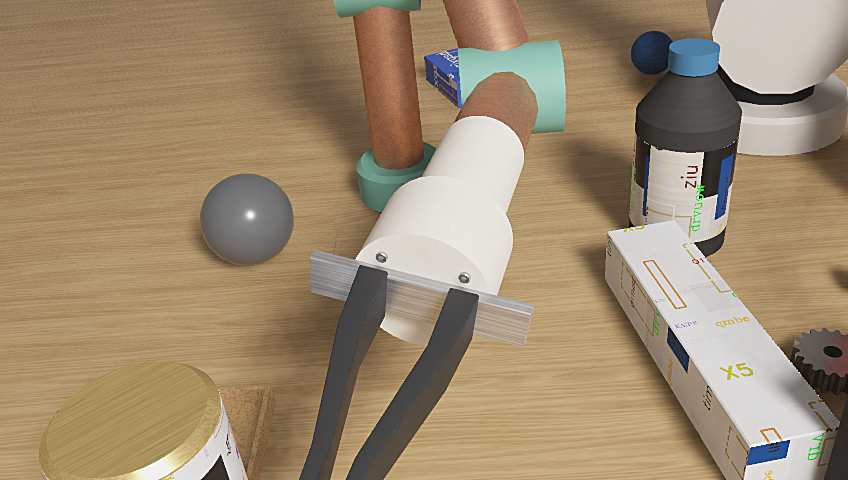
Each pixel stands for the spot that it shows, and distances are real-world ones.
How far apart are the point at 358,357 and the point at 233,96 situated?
2.051 feet

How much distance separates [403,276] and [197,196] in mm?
413

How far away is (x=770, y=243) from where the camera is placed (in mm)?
548

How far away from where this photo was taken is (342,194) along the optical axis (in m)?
0.659

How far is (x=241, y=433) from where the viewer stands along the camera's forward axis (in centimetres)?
44.2

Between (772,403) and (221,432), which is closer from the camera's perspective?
(221,432)

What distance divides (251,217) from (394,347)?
138 millimetres

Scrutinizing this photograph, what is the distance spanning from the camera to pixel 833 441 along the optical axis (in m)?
0.365

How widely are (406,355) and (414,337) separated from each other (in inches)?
6.01

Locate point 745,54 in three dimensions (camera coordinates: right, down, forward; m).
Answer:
(0.248, -0.143, 0.611)

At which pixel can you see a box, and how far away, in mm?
[719, 359], 405 mm

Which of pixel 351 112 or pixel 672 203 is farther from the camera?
pixel 351 112

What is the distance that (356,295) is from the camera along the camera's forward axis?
30.0 centimetres

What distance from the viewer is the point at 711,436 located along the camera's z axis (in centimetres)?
39.9

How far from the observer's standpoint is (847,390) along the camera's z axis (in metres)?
0.428

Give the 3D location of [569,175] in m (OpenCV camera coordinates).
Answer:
(0.119, -0.053, 0.651)

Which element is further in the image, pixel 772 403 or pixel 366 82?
pixel 366 82

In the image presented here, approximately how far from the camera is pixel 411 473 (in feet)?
1.351

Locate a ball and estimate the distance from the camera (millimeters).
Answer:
[246,219], 542 millimeters
